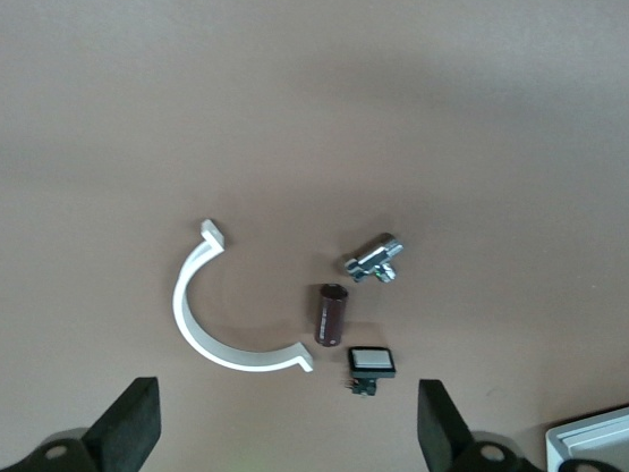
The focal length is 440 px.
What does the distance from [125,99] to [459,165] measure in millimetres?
306

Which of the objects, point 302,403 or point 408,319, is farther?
point 302,403

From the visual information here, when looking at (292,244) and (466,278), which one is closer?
(292,244)

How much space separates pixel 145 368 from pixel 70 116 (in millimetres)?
277

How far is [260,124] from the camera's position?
387mm

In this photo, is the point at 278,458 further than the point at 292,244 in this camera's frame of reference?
Yes

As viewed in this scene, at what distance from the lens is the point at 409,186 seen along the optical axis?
42.4 centimetres

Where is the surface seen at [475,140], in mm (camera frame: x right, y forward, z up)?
(151, 410, 90)

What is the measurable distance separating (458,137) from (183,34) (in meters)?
0.26

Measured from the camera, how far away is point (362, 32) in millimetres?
361

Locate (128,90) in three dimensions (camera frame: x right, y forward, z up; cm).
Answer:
(-15.5, 36.5, 12.1)

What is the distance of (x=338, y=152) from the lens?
403 mm

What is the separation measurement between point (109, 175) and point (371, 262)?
257mm

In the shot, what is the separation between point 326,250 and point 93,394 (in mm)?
318

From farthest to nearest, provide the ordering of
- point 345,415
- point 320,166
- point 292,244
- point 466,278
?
point 345,415
point 466,278
point 292,244
point 320,166

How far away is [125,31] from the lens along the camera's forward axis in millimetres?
346

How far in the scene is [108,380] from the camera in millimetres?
493

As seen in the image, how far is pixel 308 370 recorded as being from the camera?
18.82 inches

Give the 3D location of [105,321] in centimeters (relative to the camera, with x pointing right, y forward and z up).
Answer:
(-21.9, 45.9, -9.0)

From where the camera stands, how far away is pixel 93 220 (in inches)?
16.19

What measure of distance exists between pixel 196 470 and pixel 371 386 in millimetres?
261

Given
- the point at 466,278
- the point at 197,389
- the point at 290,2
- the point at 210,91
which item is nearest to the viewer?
the point at 290,2

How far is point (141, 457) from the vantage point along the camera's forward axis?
5.25 inches
